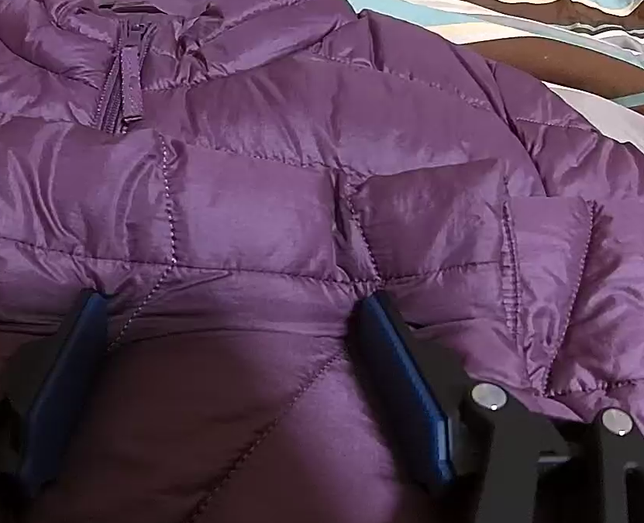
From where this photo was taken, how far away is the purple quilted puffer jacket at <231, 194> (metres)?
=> 0.119
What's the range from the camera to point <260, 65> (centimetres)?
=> 17.3
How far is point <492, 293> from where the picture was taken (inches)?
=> 4.7
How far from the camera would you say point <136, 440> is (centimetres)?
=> 8.2
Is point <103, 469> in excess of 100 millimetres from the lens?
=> Nope
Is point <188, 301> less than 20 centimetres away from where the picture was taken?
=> Yep
